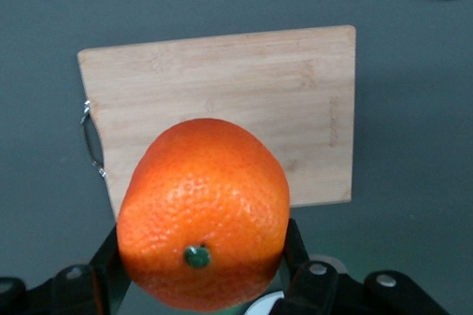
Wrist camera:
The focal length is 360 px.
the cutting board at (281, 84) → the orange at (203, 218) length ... 0.345 m
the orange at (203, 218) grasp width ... 0.059 m
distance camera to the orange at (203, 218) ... 0.116 m
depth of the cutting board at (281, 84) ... 0.446 m
